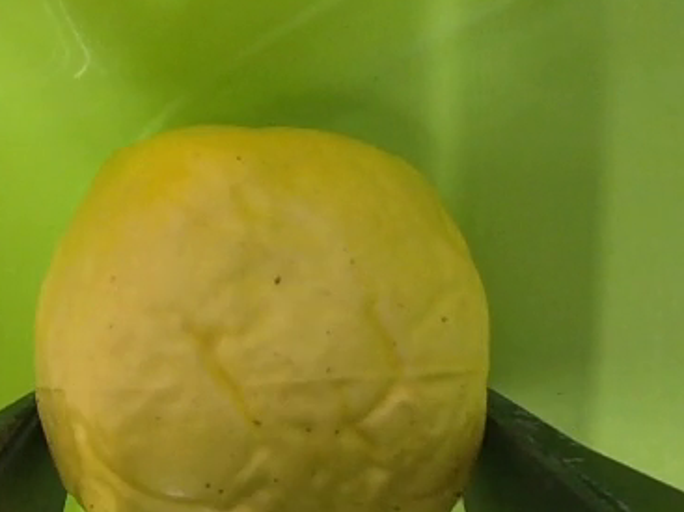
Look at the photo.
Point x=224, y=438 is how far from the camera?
96 mm
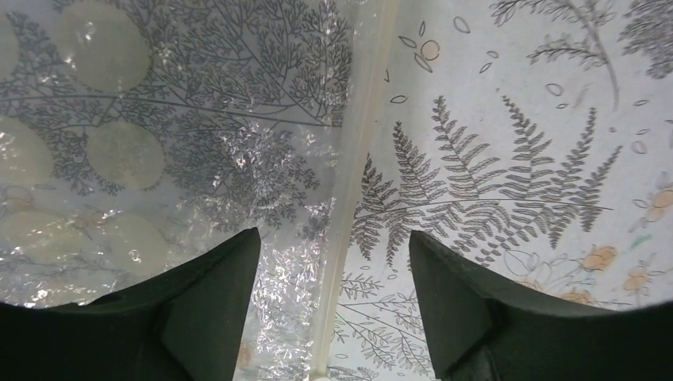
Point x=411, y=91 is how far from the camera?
137 mm
